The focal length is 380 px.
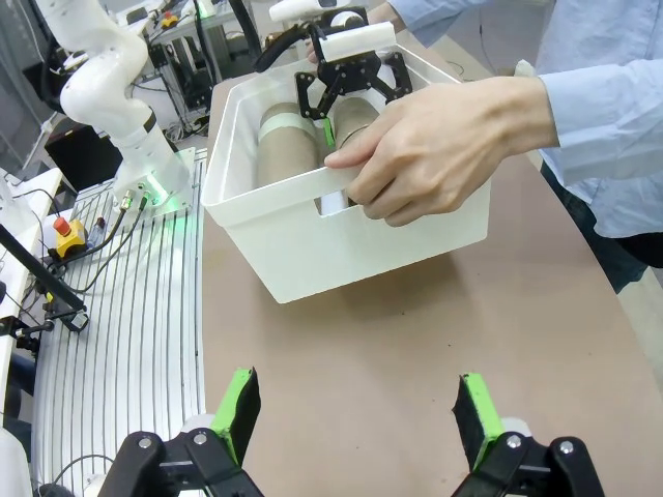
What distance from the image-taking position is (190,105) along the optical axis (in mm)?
2354

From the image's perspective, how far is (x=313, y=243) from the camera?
352 millimetres

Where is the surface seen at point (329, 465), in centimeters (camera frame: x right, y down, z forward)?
(-0.3, 23.3, 38.0)

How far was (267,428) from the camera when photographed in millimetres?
413

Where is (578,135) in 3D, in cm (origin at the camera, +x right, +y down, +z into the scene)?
(19.7, -10.1, 24.0)

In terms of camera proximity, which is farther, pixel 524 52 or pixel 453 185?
pixel 524 52

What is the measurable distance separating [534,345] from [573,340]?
6.2 centimetres

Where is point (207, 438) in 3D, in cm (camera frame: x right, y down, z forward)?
(-3.3, 4.6, 8.6)

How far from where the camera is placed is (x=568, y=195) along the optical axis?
0.56 meters

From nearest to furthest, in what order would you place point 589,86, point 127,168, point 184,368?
point 589,86, point 184,368, point 127,168

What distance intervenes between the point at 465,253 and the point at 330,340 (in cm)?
23.0

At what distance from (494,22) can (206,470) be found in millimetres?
4199

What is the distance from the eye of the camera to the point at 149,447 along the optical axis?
0.257 feet

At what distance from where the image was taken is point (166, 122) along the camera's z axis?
236.1cm

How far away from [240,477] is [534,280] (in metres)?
0.51

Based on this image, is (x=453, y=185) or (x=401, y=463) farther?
(x=401, y=463)

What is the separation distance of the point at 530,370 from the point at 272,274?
334 millimetres

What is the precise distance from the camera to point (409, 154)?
0.803 ft

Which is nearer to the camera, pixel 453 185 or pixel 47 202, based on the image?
pixel 453 185

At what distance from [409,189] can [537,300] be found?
32.1 centimetres

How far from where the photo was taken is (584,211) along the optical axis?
0.53m

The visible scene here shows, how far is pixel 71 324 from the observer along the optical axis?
662 millimetres

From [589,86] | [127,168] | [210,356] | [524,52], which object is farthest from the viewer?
[524,52]
